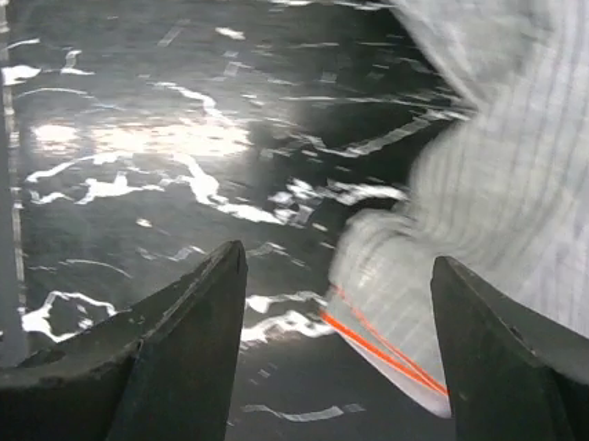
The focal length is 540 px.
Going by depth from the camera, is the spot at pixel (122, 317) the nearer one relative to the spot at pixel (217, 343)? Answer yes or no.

Yes.

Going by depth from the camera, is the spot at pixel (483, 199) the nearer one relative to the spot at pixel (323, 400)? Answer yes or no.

Yes.

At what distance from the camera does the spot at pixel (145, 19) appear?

From where the picture was taken, the spot at pixel (145, 19) is about 216 mm away.

